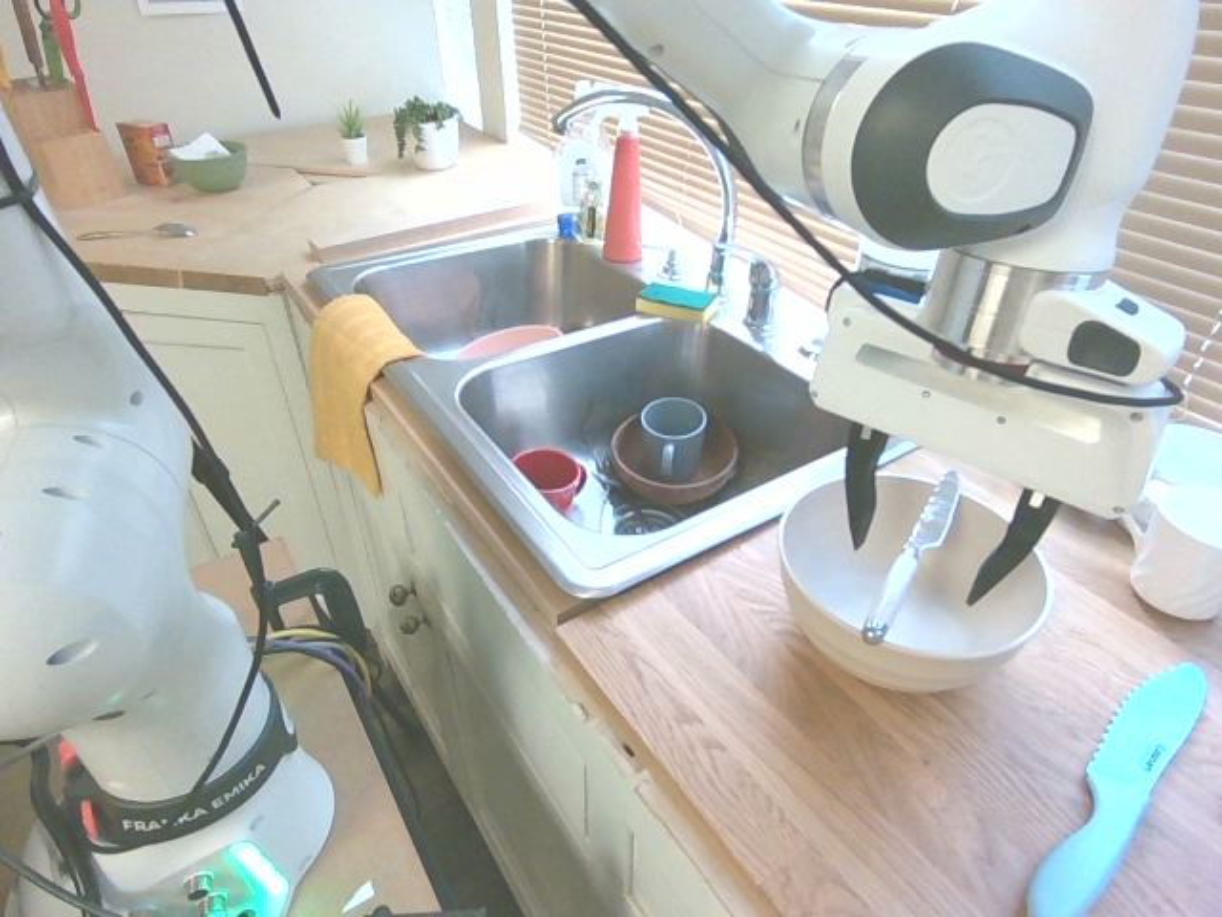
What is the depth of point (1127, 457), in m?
0.390
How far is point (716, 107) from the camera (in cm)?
41.2
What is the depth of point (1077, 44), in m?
0.320
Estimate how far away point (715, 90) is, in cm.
40.1
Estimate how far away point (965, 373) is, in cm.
43.6
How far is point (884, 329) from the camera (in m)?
0.456
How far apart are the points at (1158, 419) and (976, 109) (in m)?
0.185
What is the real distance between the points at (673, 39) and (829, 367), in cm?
22.0
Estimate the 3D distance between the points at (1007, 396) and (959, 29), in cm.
19.8
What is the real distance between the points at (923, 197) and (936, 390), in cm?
15.8
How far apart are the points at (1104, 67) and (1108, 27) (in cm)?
1.5
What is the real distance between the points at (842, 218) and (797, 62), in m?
0.090
